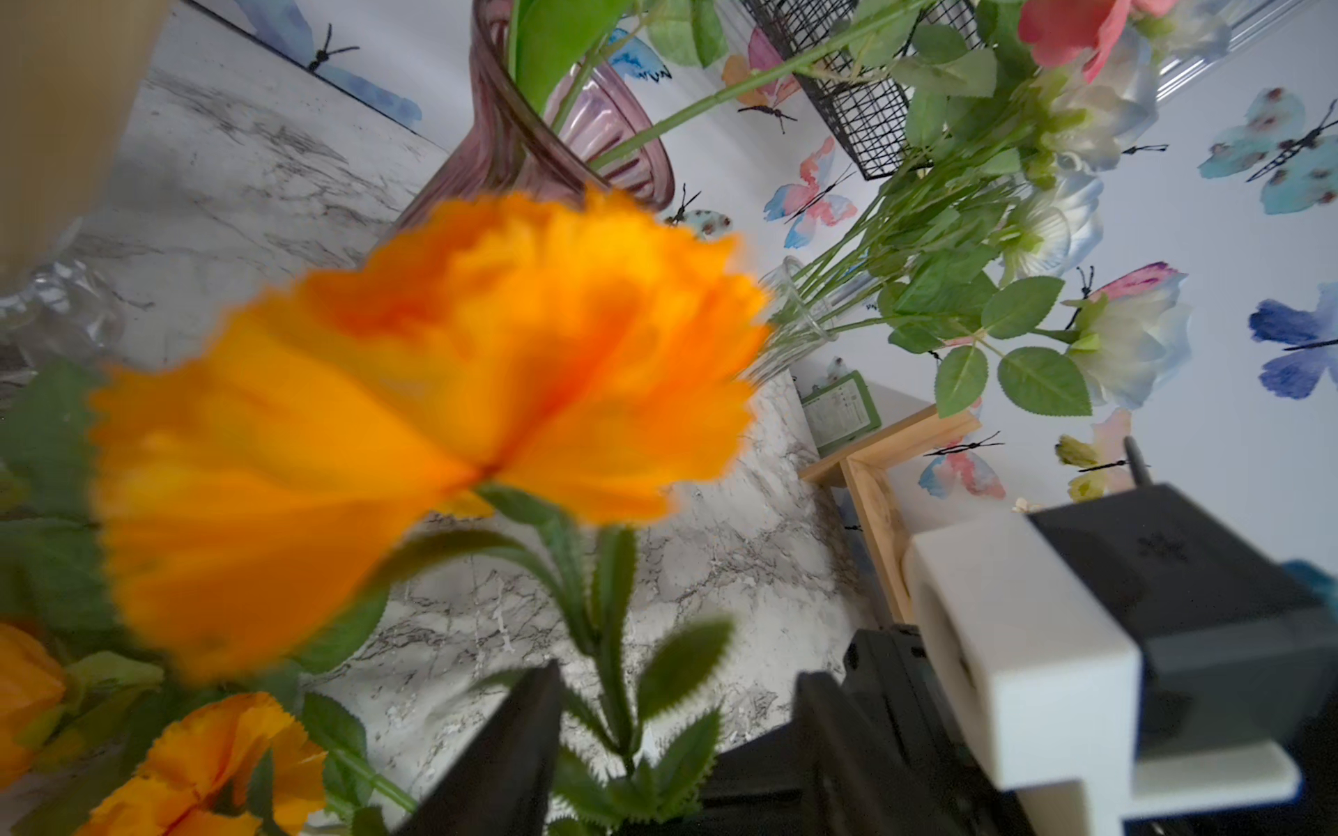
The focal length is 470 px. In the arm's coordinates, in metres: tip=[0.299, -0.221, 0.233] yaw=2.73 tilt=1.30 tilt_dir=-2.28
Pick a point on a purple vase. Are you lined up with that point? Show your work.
Purple vase: at (513, 155)
Going straight down, the gripper lands at: (338, 774)
Offset right in the picture ≈ -0.066 m, ignoring height (the point only appears right of the landing spot because of the viewpoint)
Offset up in the picture ≈ 0.163 m
Picture right, in the arm's axes = (cos(yaw), sin(yaw)) = (cos(2.73), sin(2.73)) = (-0.916, 0.400)
Picture up, in the arm's axes = (-sin(yaw), cos(yaw)) = (-0.400, -0.916)
Move = offset right × picture right + offset up × picture up = -0.066 × (-0.916, 0.400) + 0.163 × (-0.400, -0.916) = (-0.005, -0.176) m
Target = tip + move = (0.299, -0.221) + (-0.005, -0.176) = (0.294, -0.397) m
Length of the move = √((-0.005)² + (-0.176)²) = 0.176 m
Lined up (within 0.02 m)? 0.176 ≥ 0.02, so no
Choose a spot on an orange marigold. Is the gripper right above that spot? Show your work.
Orange marigold: at (202, 759)
Going straight down, the gripper lands at: (338, 774)
Offset right in the picture ≈ -0.053 m
Offset up in the picture ≈ -0.002 m
Picture right, in the arm's axes = (cos(yaw), sin(yaw)) = (cos(2.73), sin(2.73)) = (-0.916, 0.400)
Picture up, in the arm's axes = (-sin(yaw), cos(yaw)) = (-0.400, -0.916)
Move = offset right × picture right + offset up × picture up = -0.053 × (-0.916, 0.400) + (-0.002) × (-0.400, -0.916) = (0.049, -0.019) m
Target = tip + move = (0.299, -0.221) + (0.049, -0.019) = (0.348, -0.240) m
Length of the move = √(0.049² + (-0.019)²) = 0.053 m
Lined up (within 0.02 m)? 0.053 ≥ 0.02, so no
